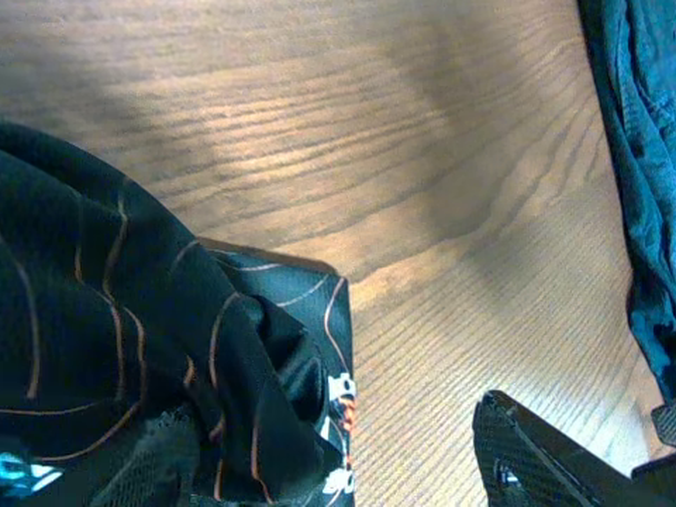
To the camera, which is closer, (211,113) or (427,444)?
(211,113)

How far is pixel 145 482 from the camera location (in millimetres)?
72

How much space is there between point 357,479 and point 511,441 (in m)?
0.143

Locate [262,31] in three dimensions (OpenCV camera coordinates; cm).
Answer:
(-3.5, -10.3, 21.1)

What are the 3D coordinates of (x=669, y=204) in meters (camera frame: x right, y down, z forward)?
(0.298, -0.044, 0.406)

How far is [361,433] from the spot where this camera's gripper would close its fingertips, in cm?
12.3

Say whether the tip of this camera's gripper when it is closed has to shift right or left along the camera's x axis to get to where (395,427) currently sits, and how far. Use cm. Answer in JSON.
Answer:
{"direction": "right", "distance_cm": 2.8}

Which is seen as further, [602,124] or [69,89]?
[602,124]

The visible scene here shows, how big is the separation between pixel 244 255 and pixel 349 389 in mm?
68

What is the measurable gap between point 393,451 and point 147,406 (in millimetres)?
142

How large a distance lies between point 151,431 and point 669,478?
167mm

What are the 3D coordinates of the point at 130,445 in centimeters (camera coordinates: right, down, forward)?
(-3.1, 2.9, 6.9)

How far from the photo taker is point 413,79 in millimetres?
271

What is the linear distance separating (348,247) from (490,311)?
11.2cm

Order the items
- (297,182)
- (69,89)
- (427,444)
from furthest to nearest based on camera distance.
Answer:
(427,444)
(297,182)
(69,89)

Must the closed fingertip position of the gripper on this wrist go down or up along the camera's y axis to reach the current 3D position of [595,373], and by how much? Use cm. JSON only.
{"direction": "down", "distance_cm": 5.7}

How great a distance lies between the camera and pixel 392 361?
0.742 feet

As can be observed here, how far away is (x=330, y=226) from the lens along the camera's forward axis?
0.711 feet

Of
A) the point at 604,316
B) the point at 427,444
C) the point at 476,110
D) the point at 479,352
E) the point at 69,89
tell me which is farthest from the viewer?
the point at 604,316

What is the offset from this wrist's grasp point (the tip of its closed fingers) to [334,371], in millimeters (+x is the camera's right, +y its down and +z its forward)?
(-1, 13, 86)

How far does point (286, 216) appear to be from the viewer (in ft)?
0.666

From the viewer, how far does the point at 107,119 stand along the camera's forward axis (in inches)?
6.47

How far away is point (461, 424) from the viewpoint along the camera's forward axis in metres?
0.248

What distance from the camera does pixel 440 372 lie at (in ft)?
0.802

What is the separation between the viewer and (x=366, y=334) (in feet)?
0.719

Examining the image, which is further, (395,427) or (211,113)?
(395,427)

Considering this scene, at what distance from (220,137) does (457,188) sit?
0.492ft
